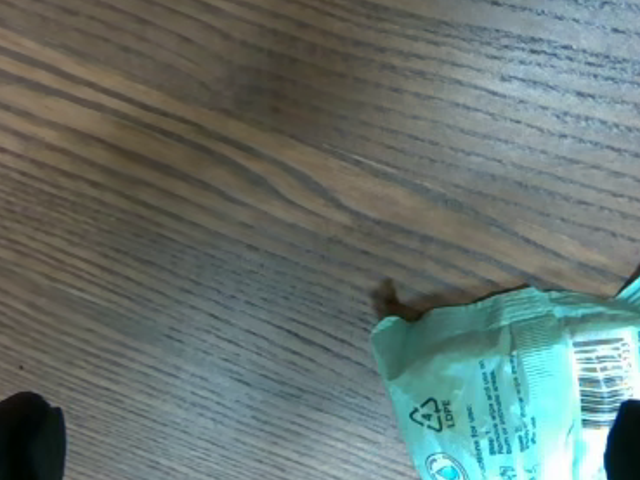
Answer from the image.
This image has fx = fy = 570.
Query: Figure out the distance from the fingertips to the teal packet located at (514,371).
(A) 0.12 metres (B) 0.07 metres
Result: (B)
